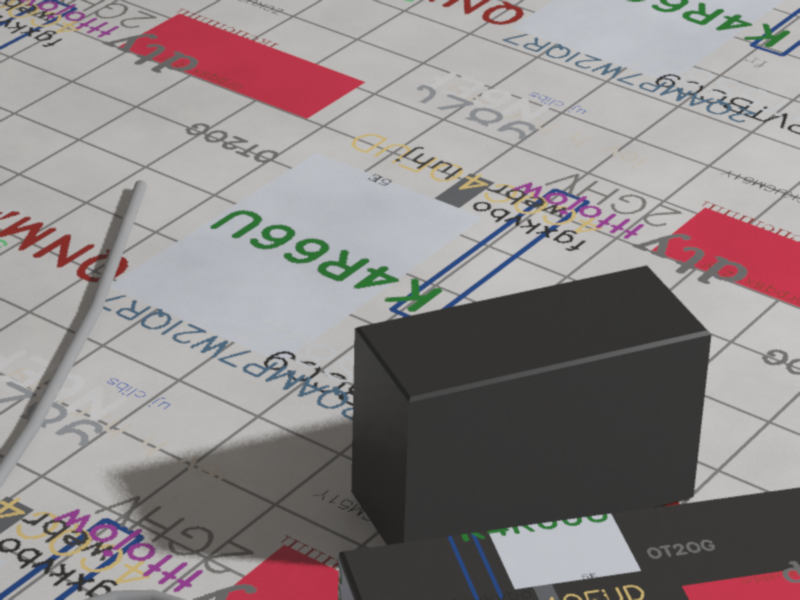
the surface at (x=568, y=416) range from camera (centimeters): 76.7
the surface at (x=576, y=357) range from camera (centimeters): 75.9
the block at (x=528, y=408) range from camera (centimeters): 75.9
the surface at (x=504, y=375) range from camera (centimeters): 75.0
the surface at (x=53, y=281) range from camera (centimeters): 90.2
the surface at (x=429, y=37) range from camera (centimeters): 106.5
